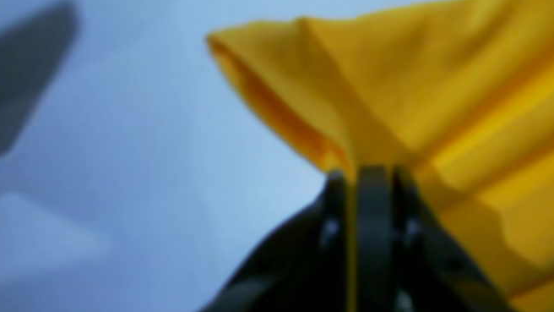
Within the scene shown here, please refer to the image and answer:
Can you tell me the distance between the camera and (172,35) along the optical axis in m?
0.311

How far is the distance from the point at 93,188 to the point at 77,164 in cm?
2.4

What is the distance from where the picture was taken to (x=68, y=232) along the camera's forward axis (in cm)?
32.8

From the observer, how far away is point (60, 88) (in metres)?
0.361

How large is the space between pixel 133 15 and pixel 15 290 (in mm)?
203

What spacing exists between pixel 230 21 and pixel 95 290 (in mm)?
184

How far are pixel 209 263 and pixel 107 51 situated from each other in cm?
16.4

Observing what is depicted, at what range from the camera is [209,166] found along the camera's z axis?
277mm

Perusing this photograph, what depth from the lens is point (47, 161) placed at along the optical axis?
353mm

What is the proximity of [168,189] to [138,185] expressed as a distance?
0.025m

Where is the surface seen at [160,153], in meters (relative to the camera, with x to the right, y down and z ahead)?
(-0.068, 0.000, 0.299)

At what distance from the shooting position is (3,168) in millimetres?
377

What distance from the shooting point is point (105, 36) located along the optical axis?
0.343m

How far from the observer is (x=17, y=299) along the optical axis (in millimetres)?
341

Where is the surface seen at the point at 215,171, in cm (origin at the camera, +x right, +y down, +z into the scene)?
(-3.3, 1.0, 27.4)

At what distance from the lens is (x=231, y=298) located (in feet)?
0.256

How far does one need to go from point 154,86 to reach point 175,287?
0.409 ft

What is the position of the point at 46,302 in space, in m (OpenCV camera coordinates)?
(-0.150, 0.098, 0.326)
